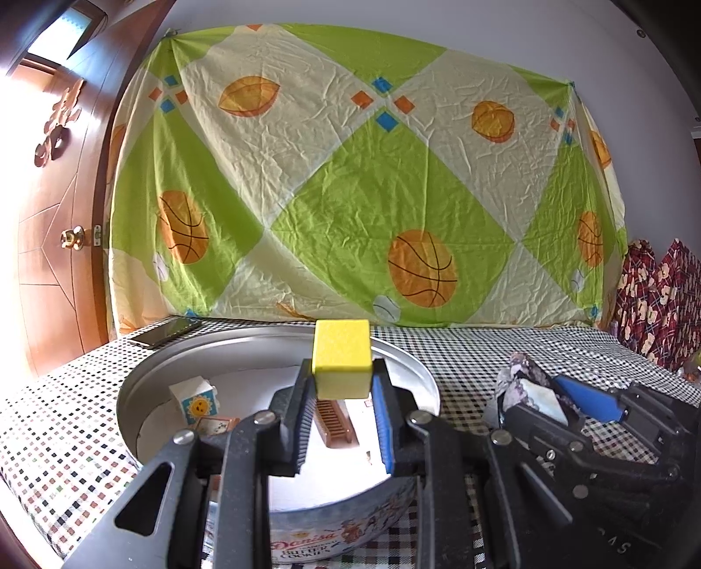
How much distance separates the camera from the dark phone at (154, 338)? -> 390 millimeters, roughly.
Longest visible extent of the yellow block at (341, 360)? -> It measures roughly 36 millimeters.
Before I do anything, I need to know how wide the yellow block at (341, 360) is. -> That'd be about 24 millimeters.
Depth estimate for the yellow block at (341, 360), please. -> The camera is 108 millimeters from the yellow block at (341, 360).
